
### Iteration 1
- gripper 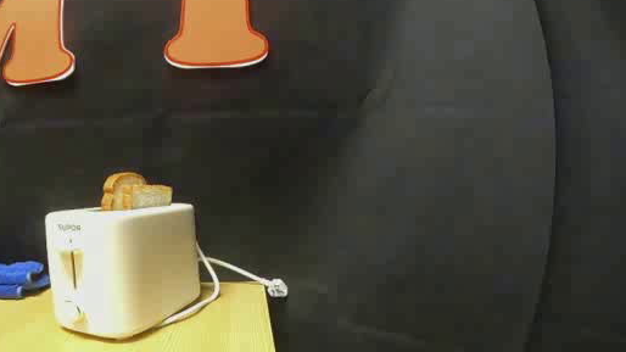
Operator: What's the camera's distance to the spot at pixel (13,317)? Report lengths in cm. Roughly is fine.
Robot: ~39 centimeters

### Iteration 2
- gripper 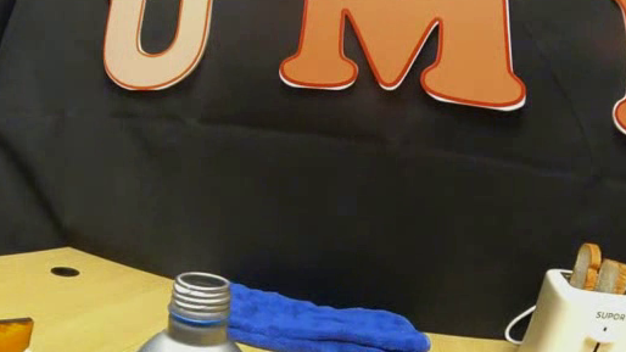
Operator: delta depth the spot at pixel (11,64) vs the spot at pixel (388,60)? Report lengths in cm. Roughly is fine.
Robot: ~23 centimeters
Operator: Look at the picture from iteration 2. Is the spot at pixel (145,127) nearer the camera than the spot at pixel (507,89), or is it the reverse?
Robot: the spot at pixel (507,89)
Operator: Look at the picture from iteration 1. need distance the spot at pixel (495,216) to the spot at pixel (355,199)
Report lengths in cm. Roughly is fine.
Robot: ~23 centimeters
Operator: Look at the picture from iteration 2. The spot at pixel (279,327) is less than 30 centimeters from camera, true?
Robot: nope
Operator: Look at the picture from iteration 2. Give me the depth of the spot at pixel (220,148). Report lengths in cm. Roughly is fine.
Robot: ~59 centimeters
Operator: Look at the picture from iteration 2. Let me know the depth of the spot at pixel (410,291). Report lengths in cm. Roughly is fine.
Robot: ~54 centimeters
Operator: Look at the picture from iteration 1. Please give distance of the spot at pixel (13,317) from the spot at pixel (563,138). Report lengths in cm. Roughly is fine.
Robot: ~86 centimeters
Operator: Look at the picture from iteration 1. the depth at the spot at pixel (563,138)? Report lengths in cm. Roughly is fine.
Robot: ~52 centimeters
